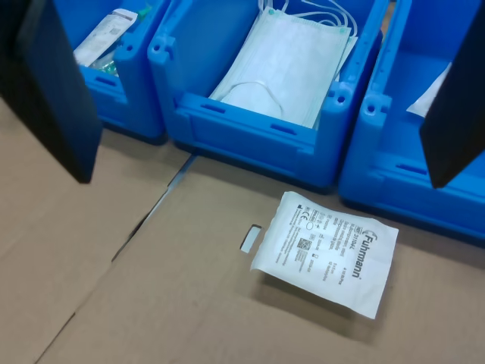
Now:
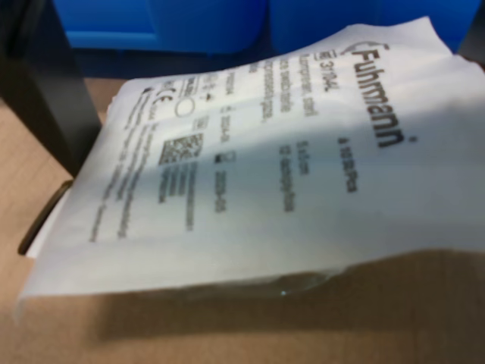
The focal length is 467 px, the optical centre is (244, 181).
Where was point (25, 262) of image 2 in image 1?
[242, 257]
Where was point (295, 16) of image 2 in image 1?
[347, 189]
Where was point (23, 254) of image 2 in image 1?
[241, 254]
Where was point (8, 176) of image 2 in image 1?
[231, 220]
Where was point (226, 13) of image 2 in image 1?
[322, 178]
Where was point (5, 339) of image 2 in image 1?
[240, 280]
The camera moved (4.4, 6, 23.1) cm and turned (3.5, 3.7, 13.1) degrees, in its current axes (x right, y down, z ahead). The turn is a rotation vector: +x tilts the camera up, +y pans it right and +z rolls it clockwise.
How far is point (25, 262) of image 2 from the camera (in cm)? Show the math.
Same point in image 1: (242, 257)
Lens distortion: small
Without the rotation = (242, 257) rotated by (-3.5, -3.7, -13.1) degrees = (233, 288)
Disparity in x = 233 - 25 = 208 px
Pixels from centre = 233 - 244 = -11 px
Depth = (focal length · move right - pixels from centre · move ahead) / disparity = (467 · 4.4 - (-11) · 23.1) / 208 = (2054.8 - (-254.1)) / 208 = 2308.9 / 208 = 11.1 cm
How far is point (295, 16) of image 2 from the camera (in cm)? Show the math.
Same point in image 1: (347, 189)
Lens distortion: small
Without the rotation = (347, 189) rotated by (-3.5, -3.7, -13.1) degrees = (319, 197)
Disparity in y = 197 - 16 = 181 px
Pixels from centre = 197 - 181 = 16 px
Depth = (focal length · move down - pixels from centre · move ahead) / disparity = (467 · 6 - 16 · 23.1) / 181 = (2802 - 369.6) / 181 = 2432.4 / 181 = 13.4 cm
